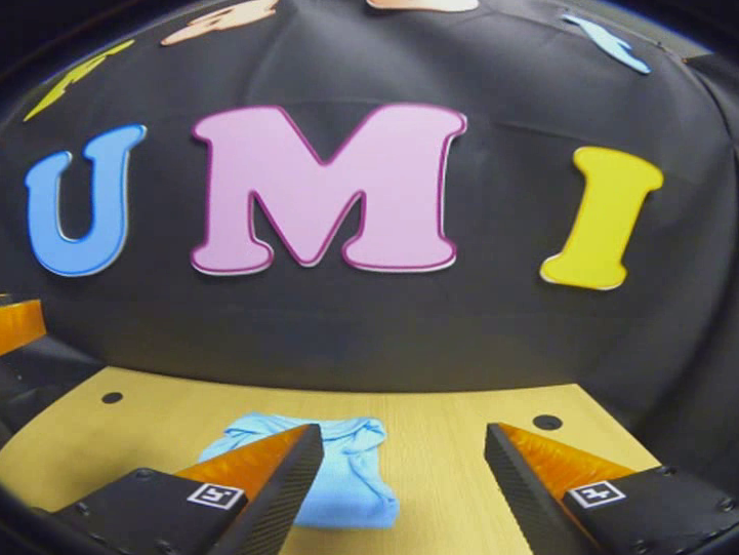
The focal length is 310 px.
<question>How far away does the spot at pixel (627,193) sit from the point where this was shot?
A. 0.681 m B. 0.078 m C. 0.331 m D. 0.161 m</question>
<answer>C.</answer>
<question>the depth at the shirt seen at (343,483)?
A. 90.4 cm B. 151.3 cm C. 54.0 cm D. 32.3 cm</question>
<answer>D.</answer>
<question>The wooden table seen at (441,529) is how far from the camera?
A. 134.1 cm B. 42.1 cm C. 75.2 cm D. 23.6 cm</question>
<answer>D.</answer>
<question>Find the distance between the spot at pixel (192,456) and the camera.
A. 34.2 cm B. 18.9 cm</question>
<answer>A.</answer>
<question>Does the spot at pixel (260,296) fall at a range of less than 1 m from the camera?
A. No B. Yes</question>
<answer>B.</answer>
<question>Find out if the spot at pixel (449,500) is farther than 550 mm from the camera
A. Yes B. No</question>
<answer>B.</answer>
